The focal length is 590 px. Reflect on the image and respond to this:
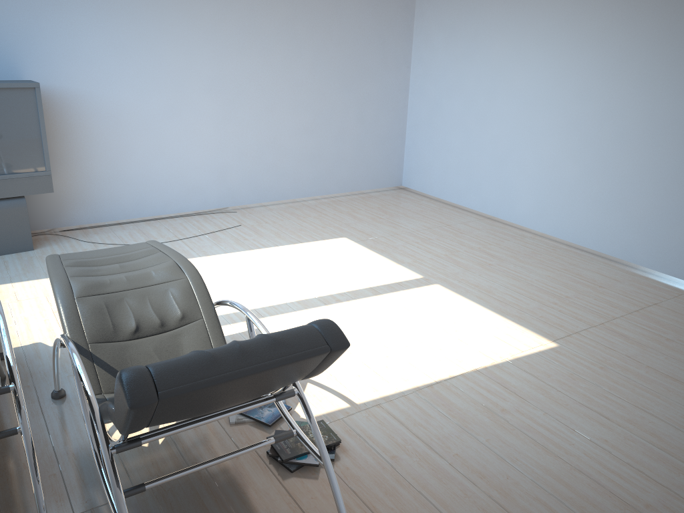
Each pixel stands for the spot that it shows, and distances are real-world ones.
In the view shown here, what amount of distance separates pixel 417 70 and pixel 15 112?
4628mm

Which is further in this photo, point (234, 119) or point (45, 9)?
point (234, 119)

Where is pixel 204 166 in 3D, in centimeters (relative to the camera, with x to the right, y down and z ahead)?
(-151, -98, 647)

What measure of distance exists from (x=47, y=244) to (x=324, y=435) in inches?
150

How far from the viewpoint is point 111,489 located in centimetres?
214

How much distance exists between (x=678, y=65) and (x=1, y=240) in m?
5.92

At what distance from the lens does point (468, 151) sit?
700 cm

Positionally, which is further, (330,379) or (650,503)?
(330,379)

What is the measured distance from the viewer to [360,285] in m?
4.85

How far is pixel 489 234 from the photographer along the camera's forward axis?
629cm

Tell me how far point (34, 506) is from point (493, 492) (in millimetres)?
1971

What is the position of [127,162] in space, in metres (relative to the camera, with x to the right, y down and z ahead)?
(-2.18, -0.95, 6.01)

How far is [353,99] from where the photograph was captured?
7270 mm

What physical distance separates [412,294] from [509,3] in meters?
3.49

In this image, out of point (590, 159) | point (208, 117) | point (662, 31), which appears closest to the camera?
point (662, 31)

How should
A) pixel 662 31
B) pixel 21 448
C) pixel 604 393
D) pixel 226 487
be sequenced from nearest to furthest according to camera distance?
pixel 226 487, pixel 21 448, pixel 604 393, pixel 662 31

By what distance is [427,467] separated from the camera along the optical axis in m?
2.79

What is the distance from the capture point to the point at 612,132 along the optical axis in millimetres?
5460

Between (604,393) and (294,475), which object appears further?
(604,393)

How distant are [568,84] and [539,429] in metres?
3.87

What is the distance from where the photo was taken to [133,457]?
278 cm

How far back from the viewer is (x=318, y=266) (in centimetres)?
523

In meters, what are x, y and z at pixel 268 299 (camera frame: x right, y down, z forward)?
(-0.56, 0.33, 4.52)
